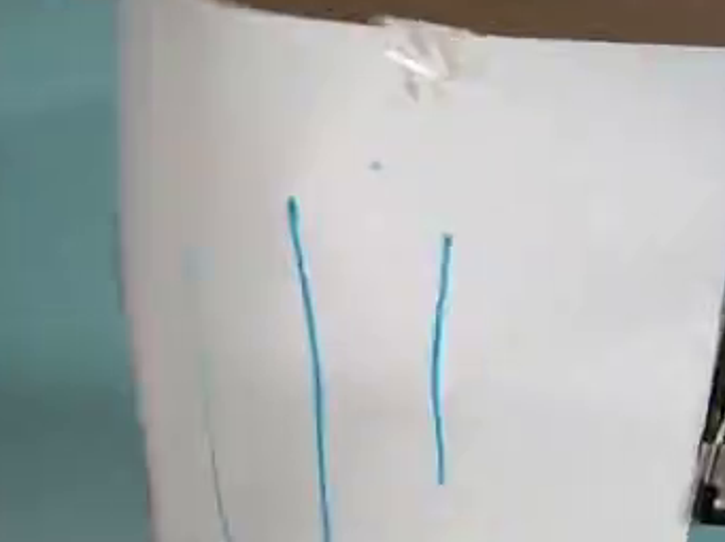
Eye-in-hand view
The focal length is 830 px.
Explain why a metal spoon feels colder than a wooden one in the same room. Metal conducts heat away from your hand faster than wood does, so it feels colder.
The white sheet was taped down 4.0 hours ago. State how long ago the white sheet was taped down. The white sheet was taped down 4.0 hours ago.
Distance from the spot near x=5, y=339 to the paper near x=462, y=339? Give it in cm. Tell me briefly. About 14.9 cm.
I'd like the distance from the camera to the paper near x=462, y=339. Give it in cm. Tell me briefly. 28.2 cm or so.
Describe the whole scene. A white sheet with a few blue lines drawn on it fills most of the view, with a piece of clear, shiny tape at its top edge. A teal surface shows on the left and a brown strip runs along the top. Part of a dark object with a metallic-looking piece is visible at the right edge.
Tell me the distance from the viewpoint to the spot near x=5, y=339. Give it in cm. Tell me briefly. 24.7 cm from the camera.
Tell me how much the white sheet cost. Can't tell from the photo.
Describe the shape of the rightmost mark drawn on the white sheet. It is a thin, roughly vertical line with a slight curve.
